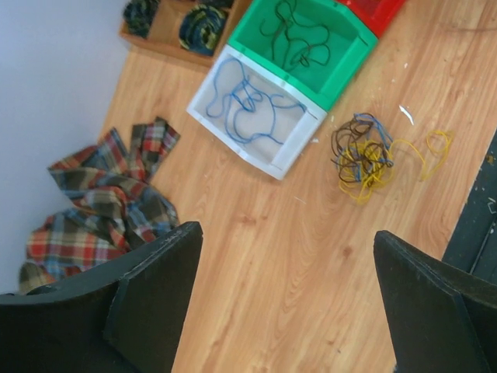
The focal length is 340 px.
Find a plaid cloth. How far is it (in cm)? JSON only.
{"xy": [120, 215], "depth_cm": 61.6}
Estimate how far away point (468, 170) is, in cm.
42.5
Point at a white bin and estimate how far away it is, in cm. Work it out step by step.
Position in the image: (253, 110)
Opposite edges: (204, 80), (304, 147)
Span in the image = sqrt((304 - 204)^2 + (147 - 80)^2) = 120 px
True span: about 18.6 cm
Distance = focal length * true span / span in the image = 340 * 18.6 / 120 = 52.7 cm
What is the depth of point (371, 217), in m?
0.47
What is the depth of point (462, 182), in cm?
42.7
